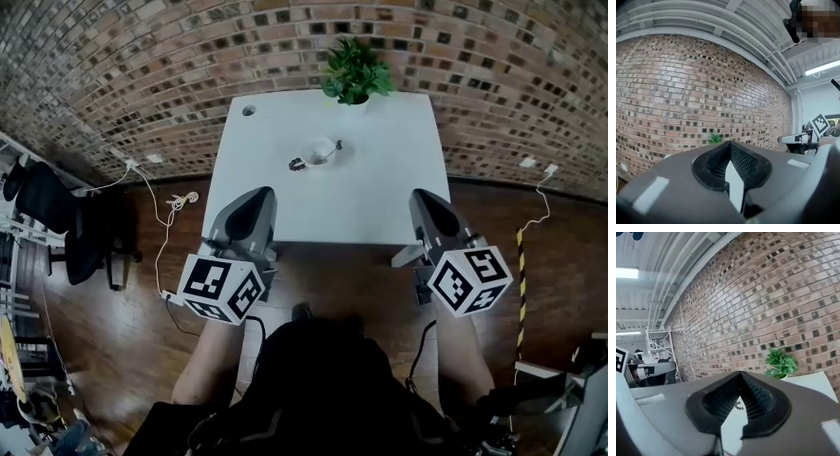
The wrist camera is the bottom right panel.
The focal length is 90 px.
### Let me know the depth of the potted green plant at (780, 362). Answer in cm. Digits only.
48

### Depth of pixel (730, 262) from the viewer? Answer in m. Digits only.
0.70

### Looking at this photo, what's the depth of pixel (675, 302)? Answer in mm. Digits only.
1832

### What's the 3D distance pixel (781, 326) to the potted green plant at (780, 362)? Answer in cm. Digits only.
26

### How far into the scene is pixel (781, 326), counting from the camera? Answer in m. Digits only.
0.55

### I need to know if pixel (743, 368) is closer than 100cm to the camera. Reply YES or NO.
YES

